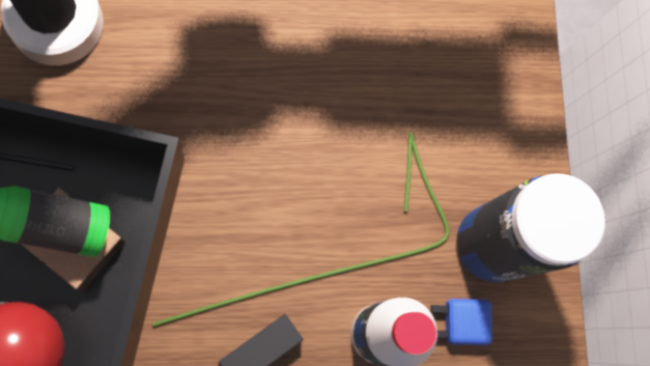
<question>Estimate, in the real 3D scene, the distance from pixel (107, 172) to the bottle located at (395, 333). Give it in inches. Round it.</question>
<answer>Somewhere around 12 in.</answer>
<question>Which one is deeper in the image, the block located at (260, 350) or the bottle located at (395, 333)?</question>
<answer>The farther one is the block.</answer>
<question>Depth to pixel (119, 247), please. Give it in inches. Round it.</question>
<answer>About 25 in.</answer>
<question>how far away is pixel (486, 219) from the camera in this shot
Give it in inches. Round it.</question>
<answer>Close to 24 in.</answer>
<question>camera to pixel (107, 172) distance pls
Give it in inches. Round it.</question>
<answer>It's about 26 in away.</answer>
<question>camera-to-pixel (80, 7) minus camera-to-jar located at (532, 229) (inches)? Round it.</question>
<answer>5 in behind.</answer>
